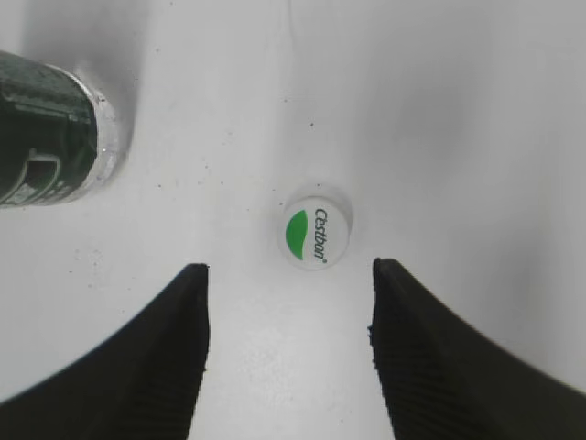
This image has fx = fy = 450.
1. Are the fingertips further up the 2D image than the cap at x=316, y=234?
No.
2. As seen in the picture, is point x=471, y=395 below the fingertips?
Yes.
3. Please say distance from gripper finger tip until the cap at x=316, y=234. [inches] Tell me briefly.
2.7 inches.
